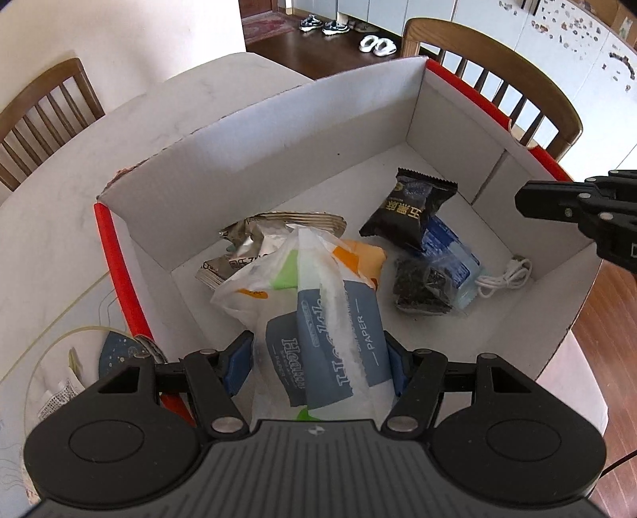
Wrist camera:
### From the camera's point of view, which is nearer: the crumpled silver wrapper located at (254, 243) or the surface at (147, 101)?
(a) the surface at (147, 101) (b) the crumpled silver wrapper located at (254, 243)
(b)

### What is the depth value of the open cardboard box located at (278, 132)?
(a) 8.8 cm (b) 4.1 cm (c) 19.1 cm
(c)

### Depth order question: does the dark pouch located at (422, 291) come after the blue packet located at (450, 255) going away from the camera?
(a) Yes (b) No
(b)

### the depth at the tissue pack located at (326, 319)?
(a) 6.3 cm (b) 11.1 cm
(b)

